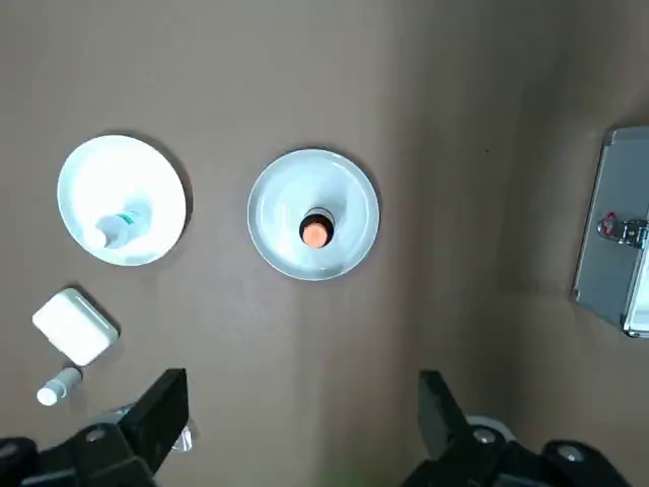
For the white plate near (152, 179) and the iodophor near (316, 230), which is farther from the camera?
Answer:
the white plate
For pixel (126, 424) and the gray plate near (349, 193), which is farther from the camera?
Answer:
the gray plate near (349, 193)
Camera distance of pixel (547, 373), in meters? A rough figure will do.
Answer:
approx. 0.62 meters
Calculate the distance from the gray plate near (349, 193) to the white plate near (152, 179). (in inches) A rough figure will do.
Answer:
approx. 11 inches
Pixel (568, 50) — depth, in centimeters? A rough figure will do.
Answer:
approx. 51 centimeters
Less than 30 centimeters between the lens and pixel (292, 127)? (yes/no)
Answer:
no
